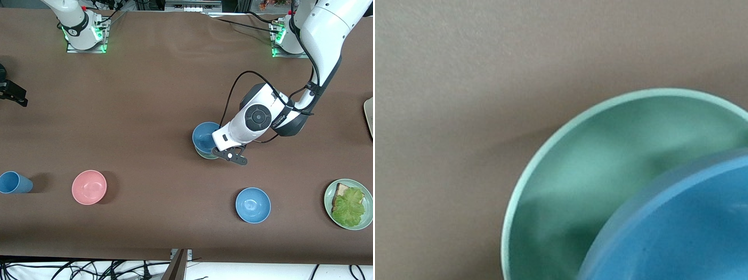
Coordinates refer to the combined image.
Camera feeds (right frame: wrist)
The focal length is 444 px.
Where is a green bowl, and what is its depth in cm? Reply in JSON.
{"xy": [584, 190], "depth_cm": 21.6}
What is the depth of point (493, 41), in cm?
20.9
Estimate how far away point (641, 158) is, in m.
0.215
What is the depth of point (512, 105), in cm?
21.7
